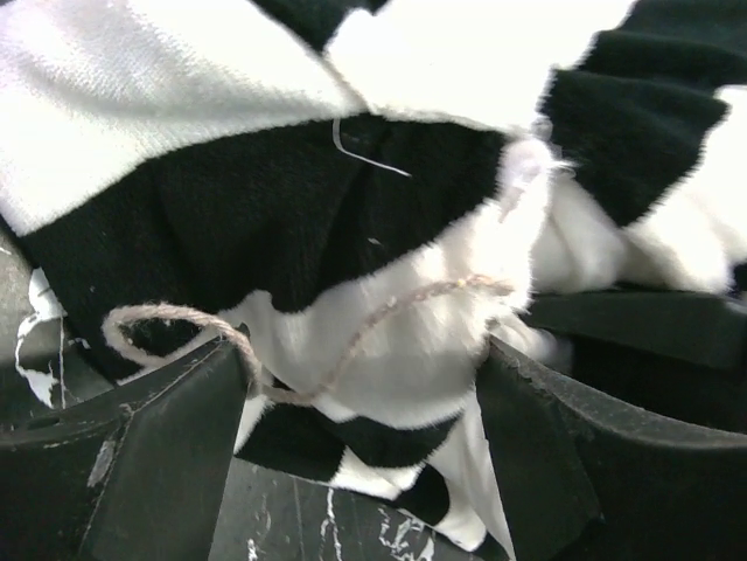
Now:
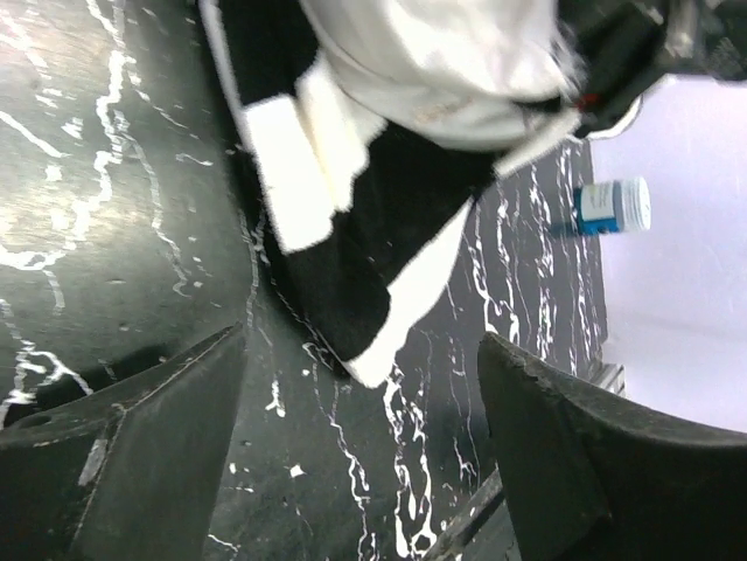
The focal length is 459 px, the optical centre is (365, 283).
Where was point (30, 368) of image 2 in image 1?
out of view
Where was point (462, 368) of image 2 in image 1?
out of view
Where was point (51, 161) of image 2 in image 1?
out of view
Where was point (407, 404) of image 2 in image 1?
out of view
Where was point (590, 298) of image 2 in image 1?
hidden
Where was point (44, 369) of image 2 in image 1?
out of view
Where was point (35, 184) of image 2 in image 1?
out of view
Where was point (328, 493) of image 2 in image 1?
out of view
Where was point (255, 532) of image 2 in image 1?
out of view
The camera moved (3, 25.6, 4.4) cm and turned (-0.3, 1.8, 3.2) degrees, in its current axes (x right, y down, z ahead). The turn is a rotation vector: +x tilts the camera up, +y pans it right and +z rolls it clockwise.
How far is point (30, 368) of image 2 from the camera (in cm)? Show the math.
In image 1: out of view, so can't triangulate
Estimated depth ≈ 12.9 cm
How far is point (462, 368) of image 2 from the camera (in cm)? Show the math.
In image 1: out of view, so can't triangulate
Estimated depth ≈ 32.1 cm
